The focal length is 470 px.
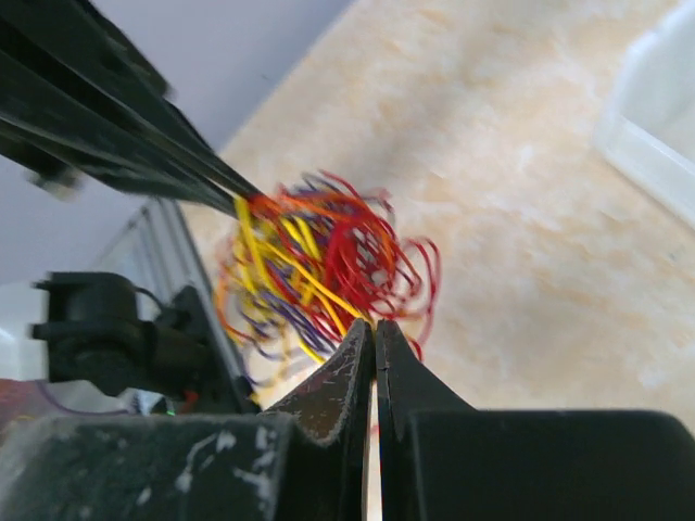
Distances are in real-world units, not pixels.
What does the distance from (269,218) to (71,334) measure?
0.247 meters

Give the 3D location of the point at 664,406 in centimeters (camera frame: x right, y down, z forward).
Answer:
(17.5, 8.1, 24.2)

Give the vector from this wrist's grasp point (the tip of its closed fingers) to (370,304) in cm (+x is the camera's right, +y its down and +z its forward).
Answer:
(0.0, -0.4, 3.9)

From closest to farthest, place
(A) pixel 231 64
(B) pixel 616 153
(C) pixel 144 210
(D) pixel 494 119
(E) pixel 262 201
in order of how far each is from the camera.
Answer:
(E) pixel 262 201 < (B) pixel 616 153 < (D) pixel 494 119 < (A) pixel 231 64 < (C) pixel 144 210

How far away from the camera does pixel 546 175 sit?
340 millimetres

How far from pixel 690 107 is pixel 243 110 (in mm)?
548

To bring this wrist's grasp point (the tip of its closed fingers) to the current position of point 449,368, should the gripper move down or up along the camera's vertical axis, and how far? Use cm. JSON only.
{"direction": "down", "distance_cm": 5.5}

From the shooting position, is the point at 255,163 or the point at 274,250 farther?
the point at 255,163

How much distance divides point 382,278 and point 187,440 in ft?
0.549

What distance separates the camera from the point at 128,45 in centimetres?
21.5

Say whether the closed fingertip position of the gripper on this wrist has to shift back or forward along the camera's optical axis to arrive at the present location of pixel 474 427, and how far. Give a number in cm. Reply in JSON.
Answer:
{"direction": "back", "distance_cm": 11.6}

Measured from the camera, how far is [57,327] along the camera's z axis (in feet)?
1.214

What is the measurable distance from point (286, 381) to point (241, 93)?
0.425 meters

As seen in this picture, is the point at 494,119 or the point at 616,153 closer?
the point at 616,153

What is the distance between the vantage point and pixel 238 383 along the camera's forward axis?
0.448 meters

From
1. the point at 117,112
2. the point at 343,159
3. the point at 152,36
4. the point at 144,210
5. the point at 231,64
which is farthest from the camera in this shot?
the point at 144,210

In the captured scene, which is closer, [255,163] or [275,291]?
[275,291]

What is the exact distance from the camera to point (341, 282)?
189 millimetres

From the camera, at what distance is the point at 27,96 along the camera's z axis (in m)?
0.174

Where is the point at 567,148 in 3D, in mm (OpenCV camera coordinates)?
(165, -84, 338)

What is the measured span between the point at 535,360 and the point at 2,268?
69.7 cm

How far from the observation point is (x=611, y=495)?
28 mm

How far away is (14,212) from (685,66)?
730 mm

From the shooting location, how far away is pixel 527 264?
323 mm

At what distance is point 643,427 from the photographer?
3.1cm

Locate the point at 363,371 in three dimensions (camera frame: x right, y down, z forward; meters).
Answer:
(0.004, 0.024, 0.101)

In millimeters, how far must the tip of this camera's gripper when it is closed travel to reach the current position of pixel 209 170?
112
